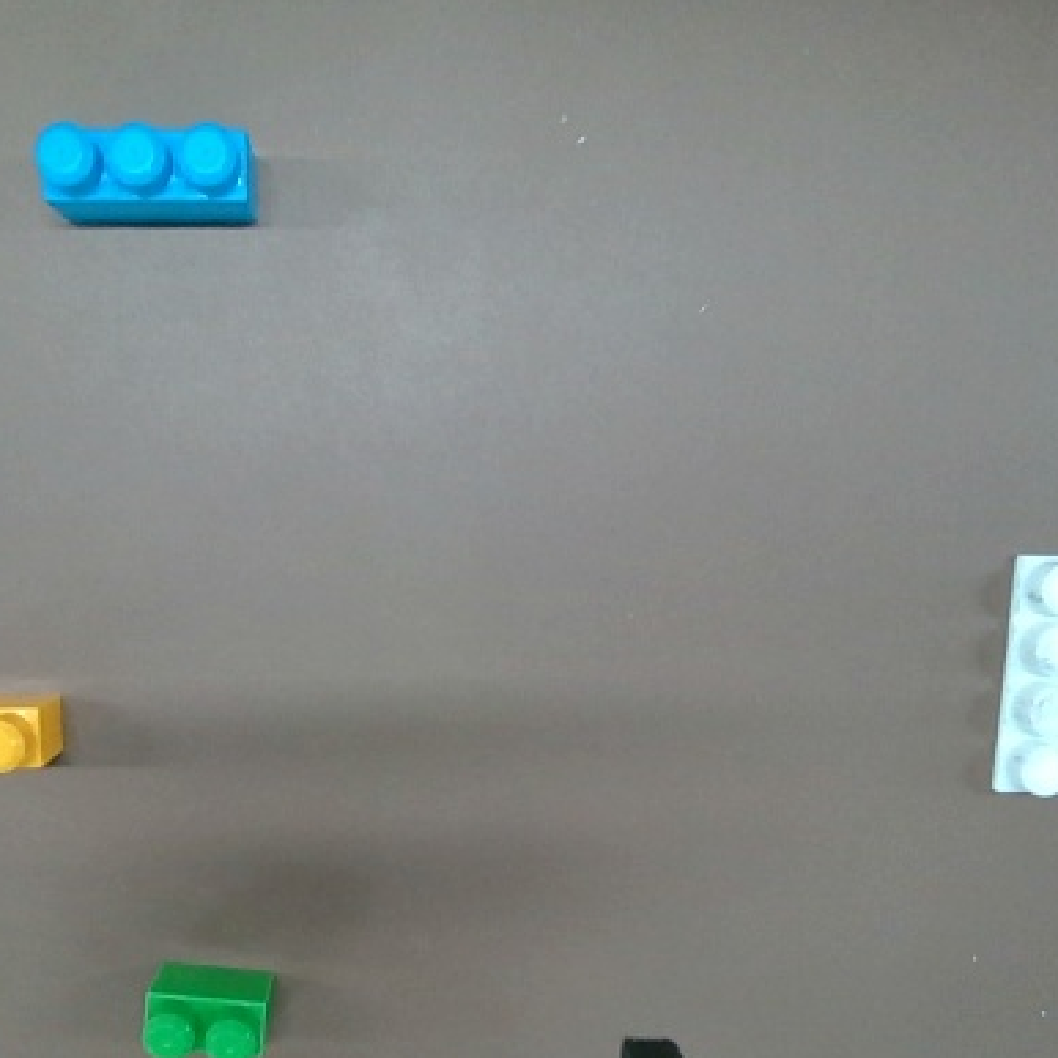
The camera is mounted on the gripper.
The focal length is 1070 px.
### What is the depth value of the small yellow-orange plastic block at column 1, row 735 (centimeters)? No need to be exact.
About 51 cm

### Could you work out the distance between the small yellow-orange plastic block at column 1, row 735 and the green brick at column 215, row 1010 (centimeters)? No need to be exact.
About 18 cm

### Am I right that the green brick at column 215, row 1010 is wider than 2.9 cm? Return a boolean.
True

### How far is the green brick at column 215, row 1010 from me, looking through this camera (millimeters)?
About 546 mm

